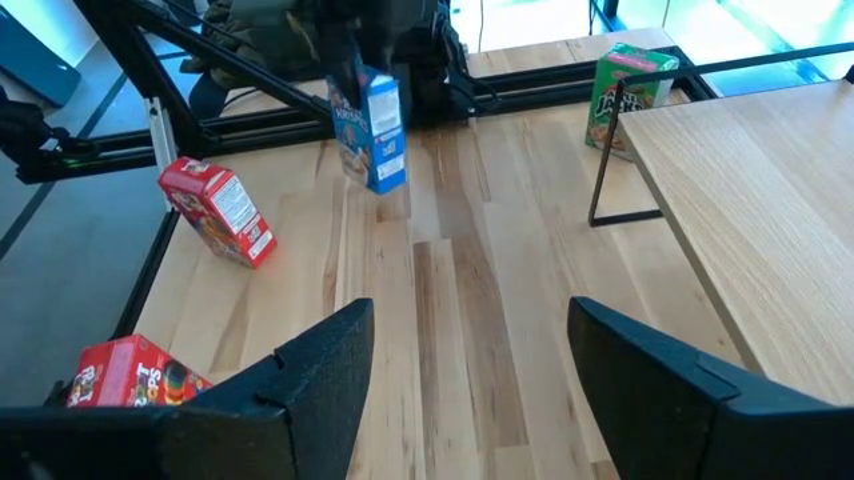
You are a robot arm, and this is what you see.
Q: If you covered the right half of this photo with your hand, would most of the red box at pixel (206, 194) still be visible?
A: Yes.
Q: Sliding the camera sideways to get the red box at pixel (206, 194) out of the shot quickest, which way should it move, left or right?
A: Right.
